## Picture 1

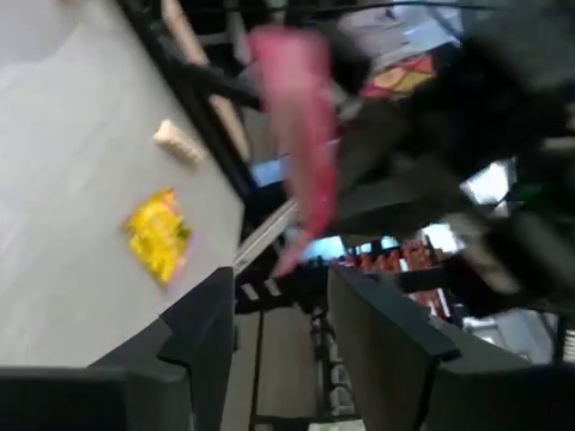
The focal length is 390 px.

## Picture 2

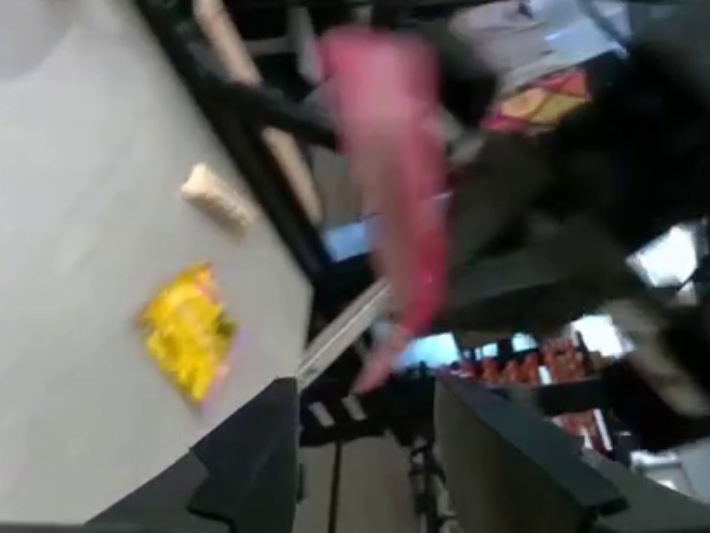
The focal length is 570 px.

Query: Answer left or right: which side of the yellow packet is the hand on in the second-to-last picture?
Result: Right
